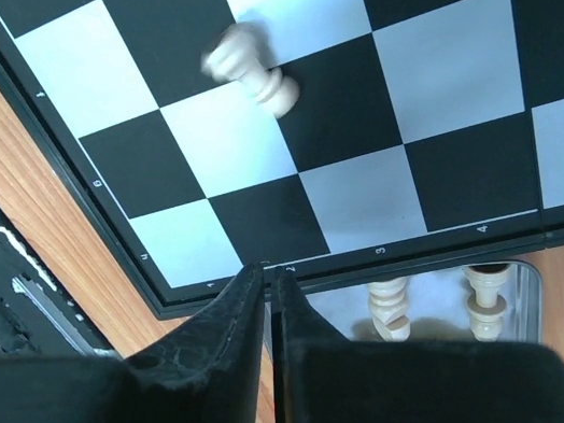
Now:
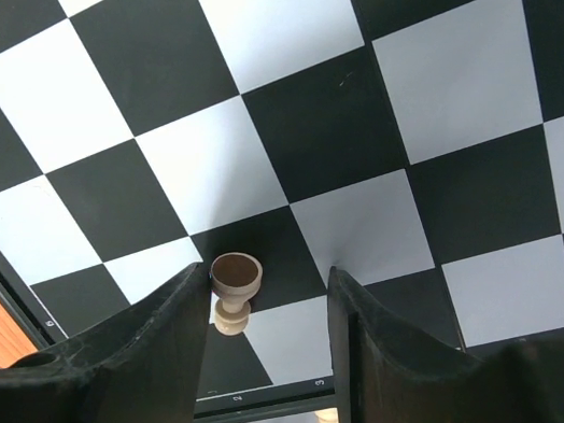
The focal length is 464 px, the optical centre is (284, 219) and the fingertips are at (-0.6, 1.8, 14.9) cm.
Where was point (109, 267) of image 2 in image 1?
[165, 114]
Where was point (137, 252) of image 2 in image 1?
[192, 96]
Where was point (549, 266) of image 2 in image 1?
out of view
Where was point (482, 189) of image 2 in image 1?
out of view
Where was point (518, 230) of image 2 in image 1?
out of view
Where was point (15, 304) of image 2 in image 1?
[66, 164]
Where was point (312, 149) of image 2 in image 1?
out of view
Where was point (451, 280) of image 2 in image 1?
[540, 126]
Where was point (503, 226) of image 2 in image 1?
out of view
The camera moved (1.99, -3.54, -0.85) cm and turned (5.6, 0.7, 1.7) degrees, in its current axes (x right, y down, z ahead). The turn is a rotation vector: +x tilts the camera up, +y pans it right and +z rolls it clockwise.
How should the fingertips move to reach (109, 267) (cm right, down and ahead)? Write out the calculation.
Match in image 1: (165, 114)
Lens distortion: small
Corrected for the turn = (165, 114) rotated by (-5.6, -0.7, -1.7) degrees = (159, 164)
Disparity in y = 164 - 267 = -103 px
Pixels from centre = 164 - 219 = -55 px
Depth = (focal length * move down - pixels from centre * move ahead) / disparity = (464 * (-3.54) - (-55) * (-0.85)) / (-103) = (-1642.56 - 46.75) / (-103) = -1689.31 / (-103) = 16.4 cm
Right of the camera = (x - centre x) * depth / focal length = (109 - 284) * 16.4 / 464 = -6.2 cm
Down from the camera = (y - centre y) * depth / focal length = (267 - 219) * 16.4 / 464 = 1.7 cm
Offset = (right, down, depth) - fingertips = (-6.2, 1.7, 16.4) - (-0.6, 1.8, 14.9) = (-5.6, -0.1, 1.5) cm
Would closing now pinch that exact spot? no
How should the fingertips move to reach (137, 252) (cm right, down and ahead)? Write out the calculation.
Match in image 1: (192, 96)
Lens distortion: small
Corrected for the turn = (192, 96) rotated by (-5.6, -0.7, -1.7) degrees = (185, 146)
Disparity in y = 146 - 252 = -106 px
Pixels from centre = 146 - 219 = -73 px
Depth = (focal length * move down - pixels from centre * move ahead) / disparity = (464 * (-3.54) - (-73) * (-0.85)) / (-106) = (-1642.56 - 62.05) / (-106) = -1704.61 / (-106) = 16.1 cm
Right of the camera = (x - centre x) * depth / focal length = (137 - 284) * 16.1 / 464 = -5.1 cm
Down from the camera = (y - centre y) * depth / focal length = (252 - 219) * 16.1 / 464 = 1.1 cm
Offset = (right, down, depth) - fingertips = (-5.1, 1.1, 16.1) - (-0.6, 1.8, 14.9) = (-4.5, -0.7, 1.2) cm
Would closing now pinch that exact spot? maybe
